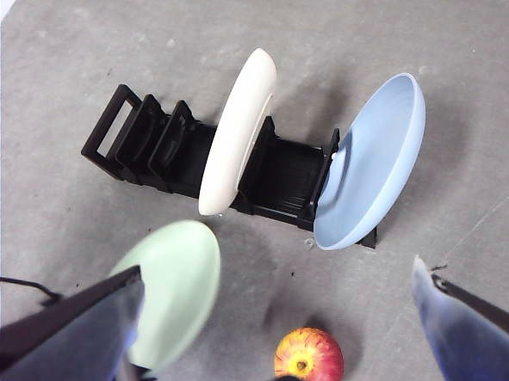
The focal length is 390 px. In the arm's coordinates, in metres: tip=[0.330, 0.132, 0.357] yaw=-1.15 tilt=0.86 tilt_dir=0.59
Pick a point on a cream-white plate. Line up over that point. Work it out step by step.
Cream-white plate: pixel (237, 130)
Spot straight below the gripper: (336, 361)
Gap right in the image ≈ -0.072 m
Gap up in the image ≈ 0.186 m
Image right, in the arm's axes = (cos(yaw), sin(yaw)) = (cos(-1.15), sin(-1.15)) = (0.408, -0.913)
Image up, in the arm's axes = (-sin(yaw), cos(yaw)) = (0.913, 0.408)
Move = gap right × image right + gap up × image up = -0.072 × (0.408, -0.913) + 0.186 × (0.913, 0.408) = (0.140, 0.142) m
Target = tip + move = (0.330, 0.132) + (0.140, 0.142) = (0.470, 0.274) m
Distance to move = √(0.140² + 0.142²) = 0.199 m
Lined up to begin with (within 0.02 m)? 0.199 ≥ 0.02, so no
